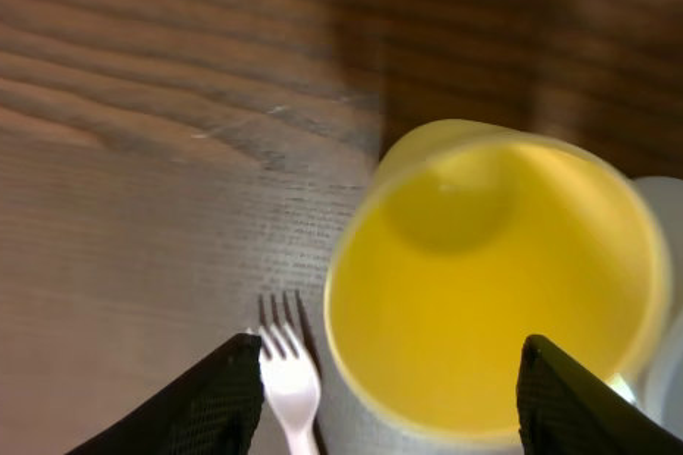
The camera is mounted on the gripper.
**how far till the fingertips are even with the yellow bowl at pixel column 501, row 248
Use a full sentence.**
Moving straight along its axis, the tool tip reaches the level of the yellow bowl at pixel column 501, row 248 after 8.0 centimetres.

**Would you say the yellow bowl at pixel column 501, row 248 is left or right of the gripper? Use a full sentence.**
Compared with the jaws, the yellow bowl at pixel column 501, row 248 is off to the right.

